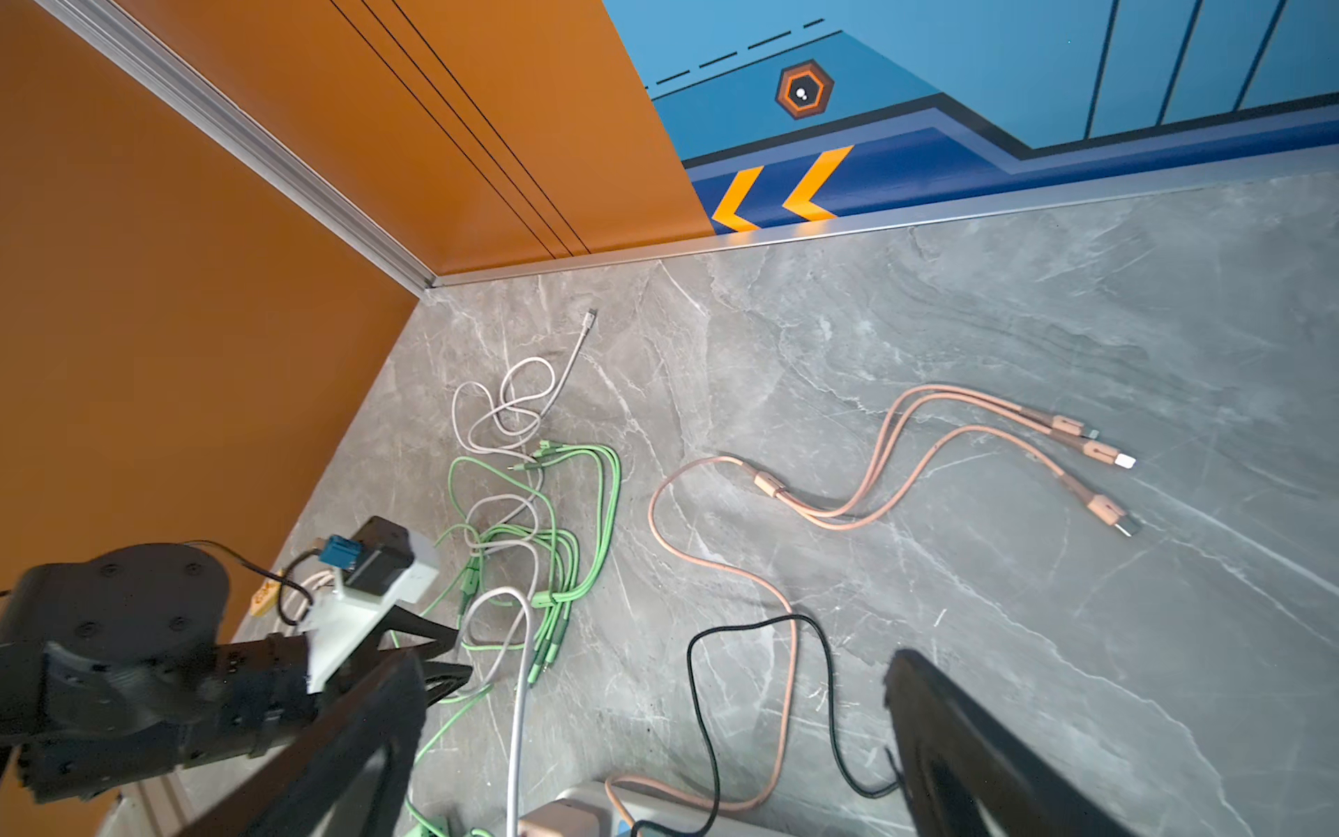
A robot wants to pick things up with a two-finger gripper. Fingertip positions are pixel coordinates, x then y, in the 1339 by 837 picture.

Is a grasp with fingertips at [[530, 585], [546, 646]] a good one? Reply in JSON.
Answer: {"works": false, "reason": "slips"}

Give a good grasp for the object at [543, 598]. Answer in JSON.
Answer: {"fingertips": [[554, 564], [562, 636]]}

